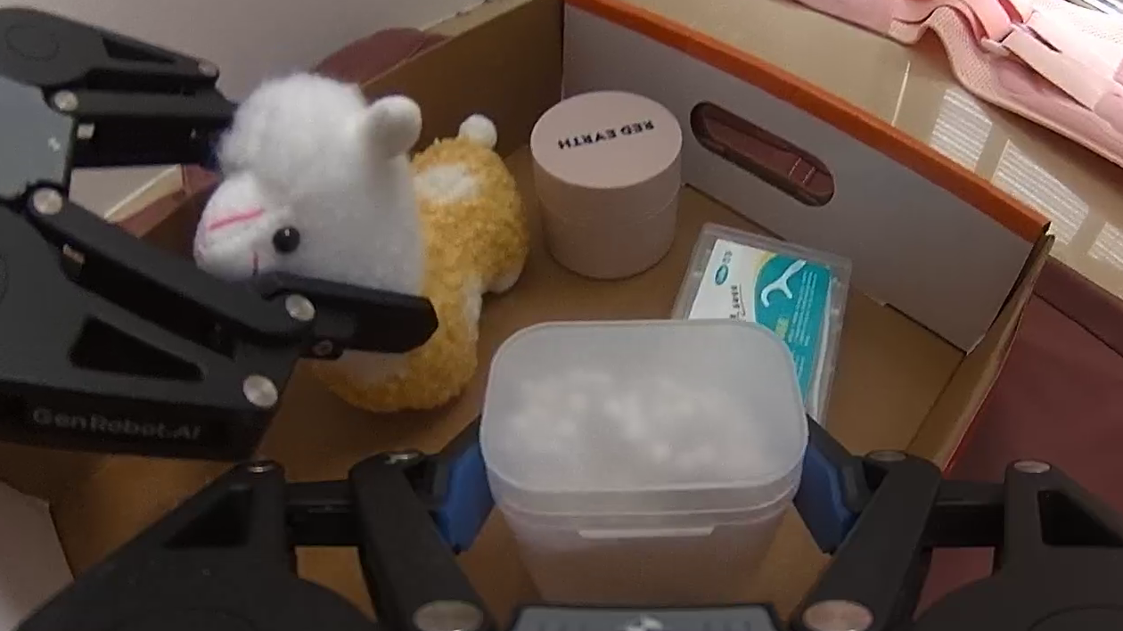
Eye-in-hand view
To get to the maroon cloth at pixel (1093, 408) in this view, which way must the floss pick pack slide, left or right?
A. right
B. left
A.

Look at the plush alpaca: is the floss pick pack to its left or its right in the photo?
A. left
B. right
B.

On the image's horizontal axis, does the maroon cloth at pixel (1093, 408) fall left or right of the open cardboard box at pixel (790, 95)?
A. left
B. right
B.

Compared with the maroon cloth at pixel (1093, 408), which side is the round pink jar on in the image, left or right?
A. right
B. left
B.

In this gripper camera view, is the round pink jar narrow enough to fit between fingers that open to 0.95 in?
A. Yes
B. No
B.

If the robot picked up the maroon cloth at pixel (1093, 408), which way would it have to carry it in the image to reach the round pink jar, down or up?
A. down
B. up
B.

